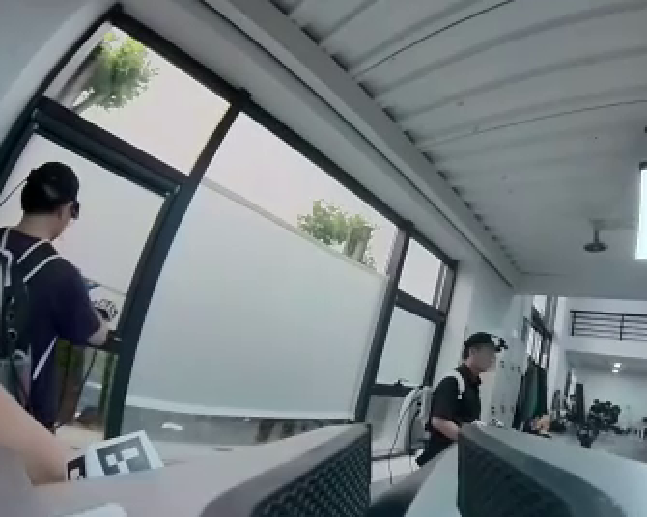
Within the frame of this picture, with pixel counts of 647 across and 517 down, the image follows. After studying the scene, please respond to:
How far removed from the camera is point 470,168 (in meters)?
1.992

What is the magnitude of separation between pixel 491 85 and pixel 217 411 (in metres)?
2.441

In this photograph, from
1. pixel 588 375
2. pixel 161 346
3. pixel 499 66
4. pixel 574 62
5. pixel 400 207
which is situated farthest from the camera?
pixel 588 375

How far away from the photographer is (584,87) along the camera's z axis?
3.261 ft

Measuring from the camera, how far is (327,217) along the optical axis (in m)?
2.163

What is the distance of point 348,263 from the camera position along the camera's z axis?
2.252 metres

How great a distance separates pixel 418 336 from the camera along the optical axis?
2679 millimetres

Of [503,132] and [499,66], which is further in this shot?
[503,132]

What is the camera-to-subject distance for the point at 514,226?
2417 mm

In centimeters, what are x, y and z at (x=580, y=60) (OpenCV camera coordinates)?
(112.4, -100.3, 89.5)

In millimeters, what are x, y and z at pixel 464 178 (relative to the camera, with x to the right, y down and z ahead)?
(1102, -675, 2128)

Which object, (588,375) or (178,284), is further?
(588,375)

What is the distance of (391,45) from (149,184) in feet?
4.657

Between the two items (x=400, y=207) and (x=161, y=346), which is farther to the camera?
(x=400, y=207)

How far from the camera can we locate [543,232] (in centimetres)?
227.6

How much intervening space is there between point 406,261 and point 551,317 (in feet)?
9.212

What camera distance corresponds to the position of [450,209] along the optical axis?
90.96 inches

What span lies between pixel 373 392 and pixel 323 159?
1.910 m

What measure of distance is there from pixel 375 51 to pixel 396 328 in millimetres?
2132

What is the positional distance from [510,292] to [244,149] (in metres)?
3.502

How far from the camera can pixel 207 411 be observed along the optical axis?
63.57 inches

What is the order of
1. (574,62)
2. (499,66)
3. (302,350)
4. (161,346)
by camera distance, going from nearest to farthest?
1. (574,62)
2. (499,66)
3. (161,346)
4. (302,350)

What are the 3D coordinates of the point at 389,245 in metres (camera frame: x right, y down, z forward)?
(0.567, -0.116, 2.514)
